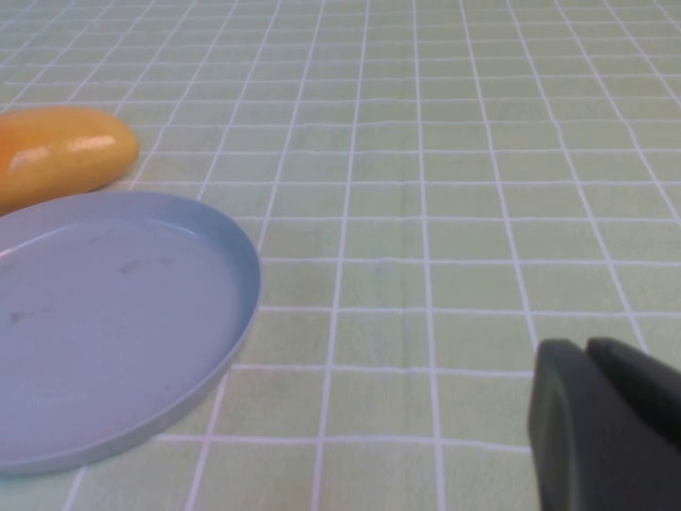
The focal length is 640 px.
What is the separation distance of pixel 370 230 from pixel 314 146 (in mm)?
118

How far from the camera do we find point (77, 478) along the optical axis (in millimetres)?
275

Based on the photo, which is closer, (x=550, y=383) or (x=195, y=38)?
(x=550, y=383)

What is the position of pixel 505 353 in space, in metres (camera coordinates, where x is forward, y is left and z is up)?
(0.320, -0.083, -0.042)

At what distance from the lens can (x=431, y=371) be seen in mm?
313

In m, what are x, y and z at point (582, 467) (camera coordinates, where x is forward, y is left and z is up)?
(0.075, -0.028, -0.023)

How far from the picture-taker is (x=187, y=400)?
11.47 inches

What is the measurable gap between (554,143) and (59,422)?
381 mm

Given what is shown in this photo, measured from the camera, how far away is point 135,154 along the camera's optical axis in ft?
1.482

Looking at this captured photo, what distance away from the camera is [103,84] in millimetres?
589

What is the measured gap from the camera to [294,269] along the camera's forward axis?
14.80 inches

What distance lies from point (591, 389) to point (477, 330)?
9.50 inches

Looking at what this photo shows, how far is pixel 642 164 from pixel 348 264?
233 millimetres

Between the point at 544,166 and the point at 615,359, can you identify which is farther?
the point at 544,166

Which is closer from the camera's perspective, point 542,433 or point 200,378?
point 542,433

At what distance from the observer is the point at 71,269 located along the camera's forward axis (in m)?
0.375

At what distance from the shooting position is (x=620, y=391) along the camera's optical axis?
9.5cm

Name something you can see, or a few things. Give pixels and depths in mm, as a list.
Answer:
- grey-blue plate [106,319]: 344 mm
- orange fruit [59,154]: 406 mm
